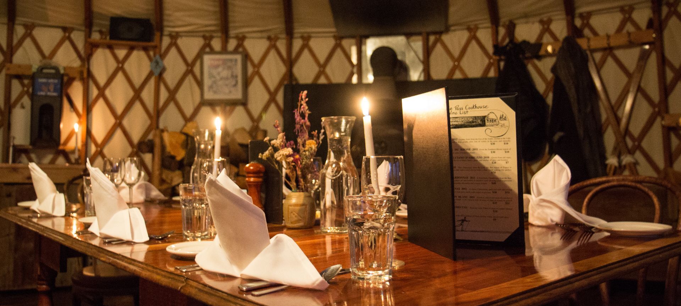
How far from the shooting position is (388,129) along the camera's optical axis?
12.5 feet

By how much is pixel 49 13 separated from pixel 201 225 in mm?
3965

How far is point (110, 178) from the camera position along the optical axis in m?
1.42

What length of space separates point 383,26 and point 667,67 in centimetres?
219

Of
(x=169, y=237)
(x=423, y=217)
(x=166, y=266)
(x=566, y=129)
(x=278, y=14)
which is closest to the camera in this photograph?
(x=166, y=266)

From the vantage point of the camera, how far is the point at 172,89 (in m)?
4.33

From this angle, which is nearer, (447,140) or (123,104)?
(447,140)

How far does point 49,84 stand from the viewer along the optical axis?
394 centimetres

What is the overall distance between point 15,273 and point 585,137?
12.2 feet

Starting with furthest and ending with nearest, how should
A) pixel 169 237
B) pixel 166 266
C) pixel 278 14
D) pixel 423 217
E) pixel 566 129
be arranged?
pixel 278 14
pixel 566 129
pixel 169 237
pixel 423 217
pixel 166 266

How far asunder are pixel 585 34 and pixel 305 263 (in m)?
4.14

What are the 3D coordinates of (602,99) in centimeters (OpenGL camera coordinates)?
(200, 41, -380)

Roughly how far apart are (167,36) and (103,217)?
146 inches

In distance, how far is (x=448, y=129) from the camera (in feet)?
2.35

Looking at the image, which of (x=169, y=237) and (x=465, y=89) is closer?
(x=169, y=237)

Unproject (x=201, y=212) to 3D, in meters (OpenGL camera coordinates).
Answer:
(-0.27, -0.12, -0.98)

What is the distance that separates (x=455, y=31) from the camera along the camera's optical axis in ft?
14.1

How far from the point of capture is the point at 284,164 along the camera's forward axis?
114cm

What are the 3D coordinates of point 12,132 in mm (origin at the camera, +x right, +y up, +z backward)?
(-2577, 159, -3918)

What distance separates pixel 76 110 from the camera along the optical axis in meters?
4.17

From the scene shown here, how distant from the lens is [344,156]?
3.47 feet

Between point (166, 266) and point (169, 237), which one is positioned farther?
point (169, 237)

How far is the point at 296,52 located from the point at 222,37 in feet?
2.16
